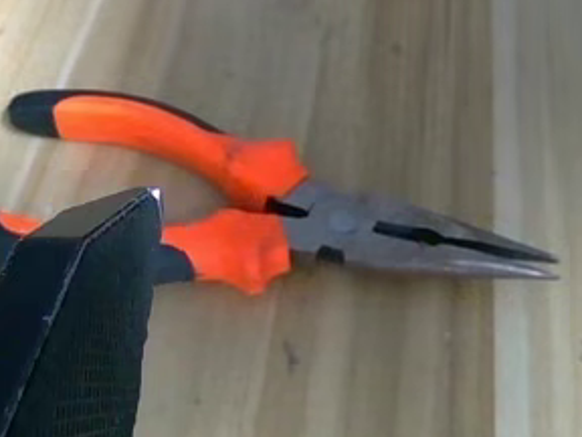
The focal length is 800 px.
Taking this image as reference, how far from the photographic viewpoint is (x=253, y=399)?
19.2 cm

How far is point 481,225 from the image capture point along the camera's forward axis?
21.7 cm

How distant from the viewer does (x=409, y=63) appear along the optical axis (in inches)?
9.86

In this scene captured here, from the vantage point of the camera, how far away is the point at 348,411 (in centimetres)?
19.1

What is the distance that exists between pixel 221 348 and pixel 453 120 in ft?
0.321

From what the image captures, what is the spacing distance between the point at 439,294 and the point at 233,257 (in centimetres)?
5.4

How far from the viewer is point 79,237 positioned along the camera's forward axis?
0.261ft

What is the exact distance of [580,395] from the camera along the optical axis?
0.194m

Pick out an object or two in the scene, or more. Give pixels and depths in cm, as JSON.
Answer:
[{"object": "pliers", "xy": [273, 231], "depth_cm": 20.6}]

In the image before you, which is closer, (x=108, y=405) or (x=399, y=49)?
(x=108, y=405)

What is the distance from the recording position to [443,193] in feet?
0.732

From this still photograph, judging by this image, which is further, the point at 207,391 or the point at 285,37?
the point at 285,37

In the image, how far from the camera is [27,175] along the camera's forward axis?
22.7cm

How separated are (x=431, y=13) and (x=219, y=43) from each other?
0.237 ft

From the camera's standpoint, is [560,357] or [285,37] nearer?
[560,357]

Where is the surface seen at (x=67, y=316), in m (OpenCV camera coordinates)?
(-0.020, 0.009, 0.072)

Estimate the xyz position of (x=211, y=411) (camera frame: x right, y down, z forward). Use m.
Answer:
(-0.018, 0.045, 0.191)

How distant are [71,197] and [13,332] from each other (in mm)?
158
